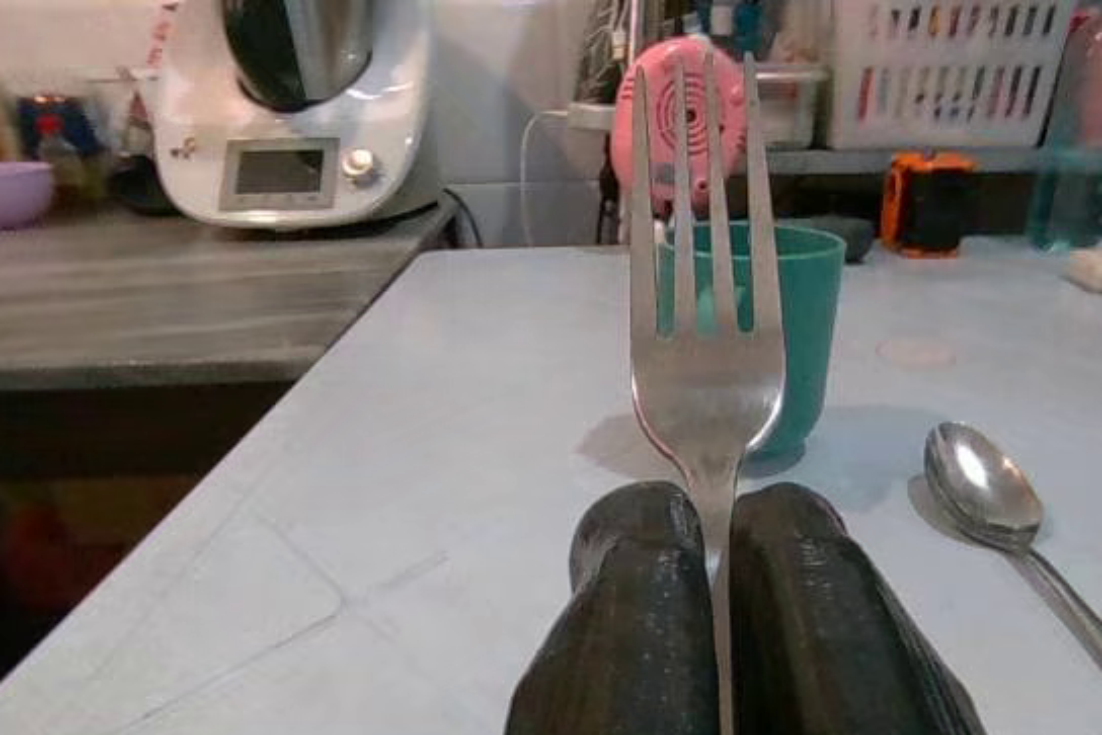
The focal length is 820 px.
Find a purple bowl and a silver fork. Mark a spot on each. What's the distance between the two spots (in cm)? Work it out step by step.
Purple bowl: pixel (17, 187), depth ≈ 93.9 cm
Silver fork: pixel (705, 389), depth ≈ 12.0 cm
Offset in the image plane ≈ 77.8 cm
Depth offset = 93.9 − 12.0 = 81.9 cm
Total distance = √(offset in the image plane² + depth offset²) = √(77.8² + 81.9²) = 113.0 cm
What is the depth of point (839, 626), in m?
0.067
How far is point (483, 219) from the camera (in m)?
1.177
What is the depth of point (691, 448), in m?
0.115
